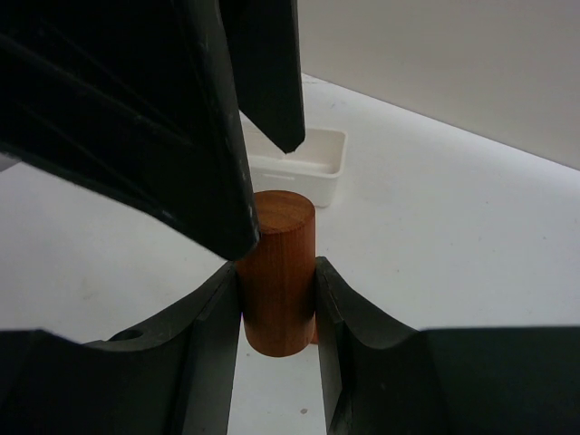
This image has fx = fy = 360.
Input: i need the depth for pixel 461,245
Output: approx. 415 mm
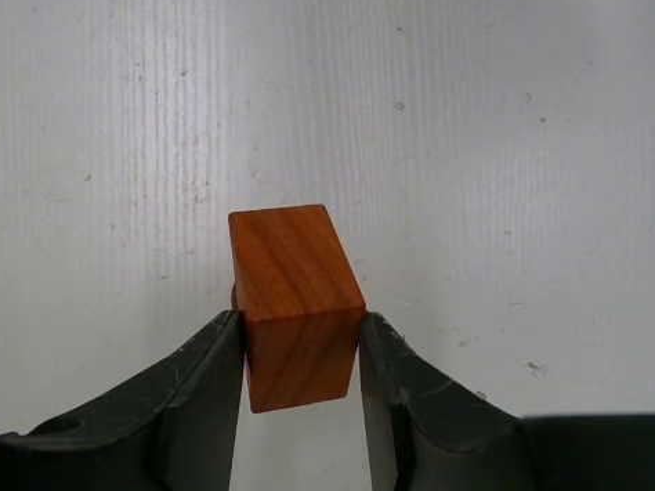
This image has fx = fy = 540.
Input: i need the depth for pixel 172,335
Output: approx. 215 mm
